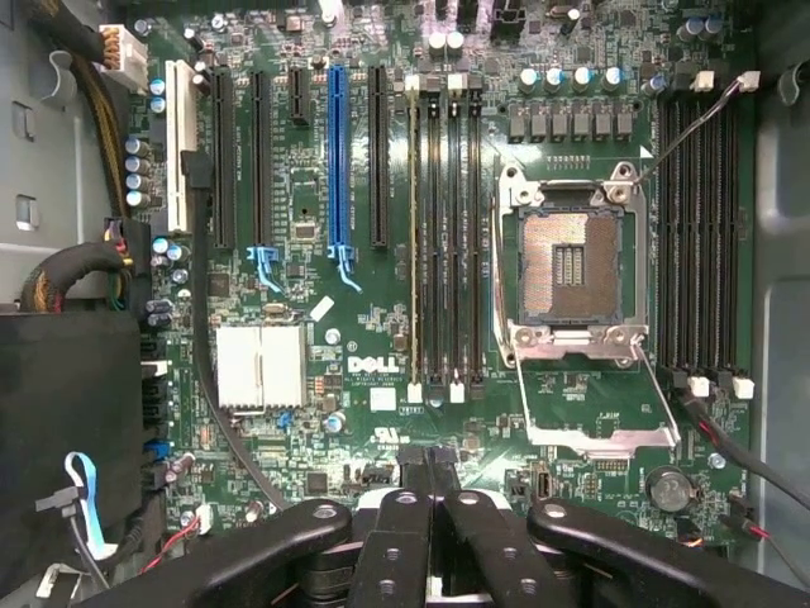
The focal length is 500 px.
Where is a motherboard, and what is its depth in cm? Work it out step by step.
Pixel: (448, 266)
Edges: (155, 272), (751, 272)
Size in pixels = 751 - 155 = 596 px
True size ≈ 30.7 cm
Distance = focal length × true size / size in pixels = 500 × 30.7 / 596 = 25.8 cm
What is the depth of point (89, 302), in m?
0.248
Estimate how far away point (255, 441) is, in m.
0.266
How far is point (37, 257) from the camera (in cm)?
21.5
